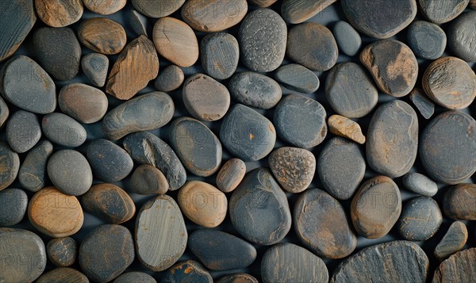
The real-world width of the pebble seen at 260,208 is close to 4.9 cm.
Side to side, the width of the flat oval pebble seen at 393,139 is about 4.2 cm.
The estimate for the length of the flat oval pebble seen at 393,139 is 6.4 cm.
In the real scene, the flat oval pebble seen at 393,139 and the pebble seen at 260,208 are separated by 12.6 cm, point to point.
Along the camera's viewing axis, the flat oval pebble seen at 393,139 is 60.4 cm out.
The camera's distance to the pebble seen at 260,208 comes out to 60.0 cm.
